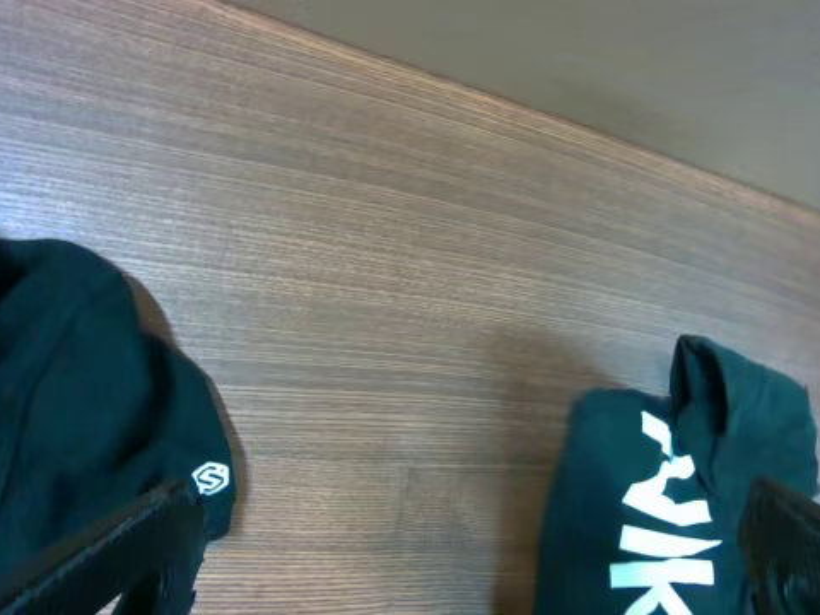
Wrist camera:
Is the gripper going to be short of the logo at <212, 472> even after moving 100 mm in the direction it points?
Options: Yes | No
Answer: Yes
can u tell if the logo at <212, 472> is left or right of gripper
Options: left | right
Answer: left
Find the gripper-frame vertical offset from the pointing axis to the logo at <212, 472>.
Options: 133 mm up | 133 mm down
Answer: 133 mm down
